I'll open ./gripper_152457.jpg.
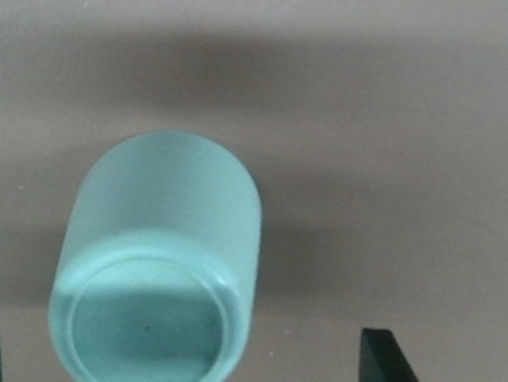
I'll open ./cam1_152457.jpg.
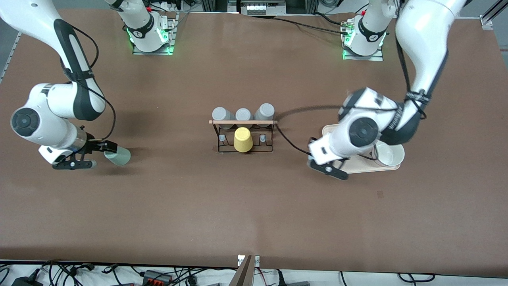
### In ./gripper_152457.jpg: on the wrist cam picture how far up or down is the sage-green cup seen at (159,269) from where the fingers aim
Up by 1.8 centimetres.

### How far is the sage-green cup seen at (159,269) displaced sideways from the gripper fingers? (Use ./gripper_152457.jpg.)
Left by 0.7 centimetres.

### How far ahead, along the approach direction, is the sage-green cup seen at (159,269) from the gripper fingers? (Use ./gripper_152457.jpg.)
0.7 centimetres.

